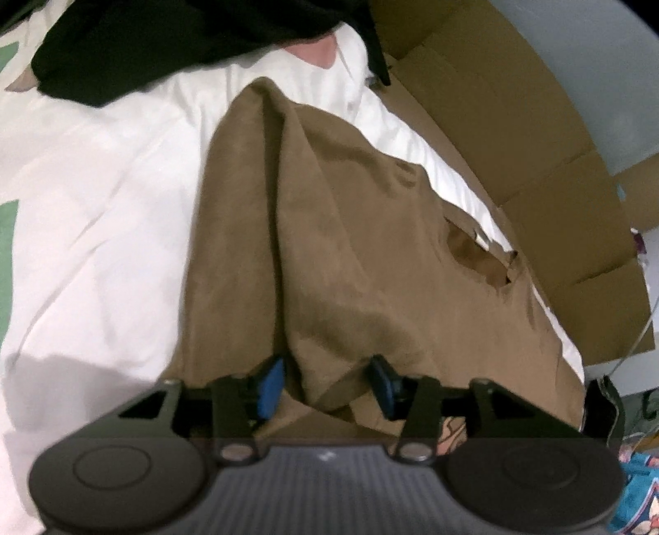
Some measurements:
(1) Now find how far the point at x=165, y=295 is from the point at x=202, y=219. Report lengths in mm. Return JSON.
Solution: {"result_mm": 40}
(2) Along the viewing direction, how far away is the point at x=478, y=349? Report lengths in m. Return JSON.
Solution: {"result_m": 0.243}
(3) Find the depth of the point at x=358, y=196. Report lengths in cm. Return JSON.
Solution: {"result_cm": 20.1}
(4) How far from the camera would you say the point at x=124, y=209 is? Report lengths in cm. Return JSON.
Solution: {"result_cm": 12.2}
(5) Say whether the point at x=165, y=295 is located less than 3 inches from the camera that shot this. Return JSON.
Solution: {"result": false}
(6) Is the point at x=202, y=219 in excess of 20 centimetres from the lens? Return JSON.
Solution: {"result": false}
